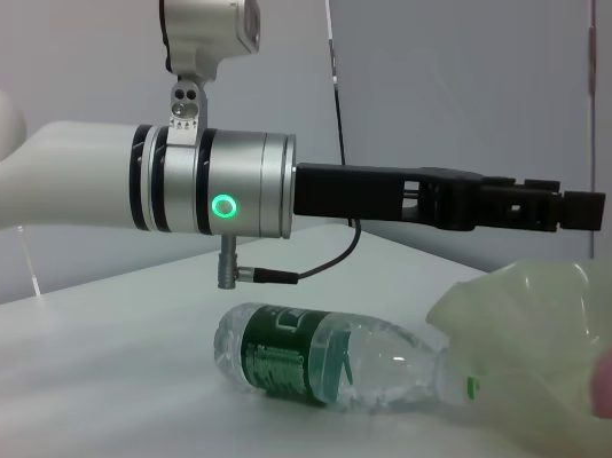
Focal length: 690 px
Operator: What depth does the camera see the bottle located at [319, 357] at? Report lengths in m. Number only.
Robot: 0.436
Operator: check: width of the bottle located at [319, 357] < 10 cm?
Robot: Yes
